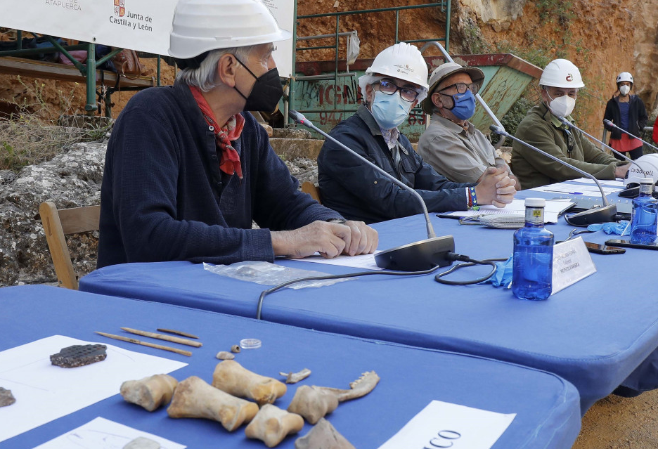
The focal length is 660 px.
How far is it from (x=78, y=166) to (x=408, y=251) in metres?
2.55

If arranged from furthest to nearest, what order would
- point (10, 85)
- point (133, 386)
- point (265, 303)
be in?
point (10, 85), point (265, 303), point (133, 386)

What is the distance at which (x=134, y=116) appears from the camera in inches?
76.9

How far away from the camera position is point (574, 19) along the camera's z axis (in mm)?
14313

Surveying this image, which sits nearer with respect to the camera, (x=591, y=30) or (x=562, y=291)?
(x=562, y=291)

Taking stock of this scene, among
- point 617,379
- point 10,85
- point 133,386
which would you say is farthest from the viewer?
point 10,85

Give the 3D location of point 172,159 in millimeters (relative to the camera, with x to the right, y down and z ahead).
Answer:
(-465, -193, 1964)

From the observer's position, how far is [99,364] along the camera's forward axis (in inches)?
38.7

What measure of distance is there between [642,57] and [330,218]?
17444mm

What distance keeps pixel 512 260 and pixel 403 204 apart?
146 centimetres

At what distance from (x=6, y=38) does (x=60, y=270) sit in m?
6.08

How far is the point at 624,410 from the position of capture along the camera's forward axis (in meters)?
2.83

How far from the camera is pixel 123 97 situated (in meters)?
8.96

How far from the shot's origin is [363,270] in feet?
5.50

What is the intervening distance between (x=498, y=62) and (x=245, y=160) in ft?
19.3

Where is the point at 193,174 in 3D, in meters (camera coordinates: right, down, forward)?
(-0.43, -0.16, 2.09)

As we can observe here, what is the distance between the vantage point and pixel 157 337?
43.5 inches

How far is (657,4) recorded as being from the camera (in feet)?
54.8

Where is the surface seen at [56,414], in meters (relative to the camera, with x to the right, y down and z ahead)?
(-0.33, 0.23, 0.82)

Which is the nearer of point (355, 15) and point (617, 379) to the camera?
point (617, 379)

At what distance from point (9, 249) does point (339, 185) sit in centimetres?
160

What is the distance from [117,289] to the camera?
4.92 ft

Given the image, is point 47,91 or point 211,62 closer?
point 211,62
